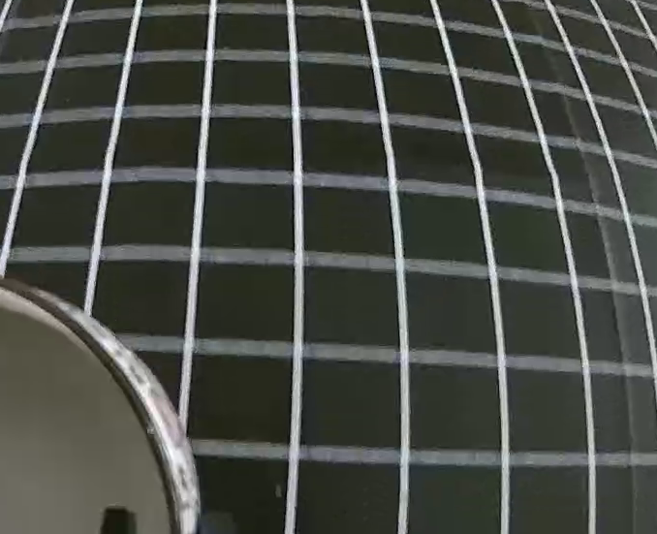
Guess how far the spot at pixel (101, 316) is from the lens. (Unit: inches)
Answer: 11.0
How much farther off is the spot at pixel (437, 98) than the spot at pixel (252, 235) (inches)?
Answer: 2.3
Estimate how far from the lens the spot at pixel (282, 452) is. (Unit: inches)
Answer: 10.3
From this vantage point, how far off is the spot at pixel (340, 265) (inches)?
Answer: 12.1
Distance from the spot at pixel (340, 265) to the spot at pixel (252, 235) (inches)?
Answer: 1.9
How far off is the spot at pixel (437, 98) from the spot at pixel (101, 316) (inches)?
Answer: 9.6
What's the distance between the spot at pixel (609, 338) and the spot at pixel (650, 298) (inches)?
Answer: 1.9
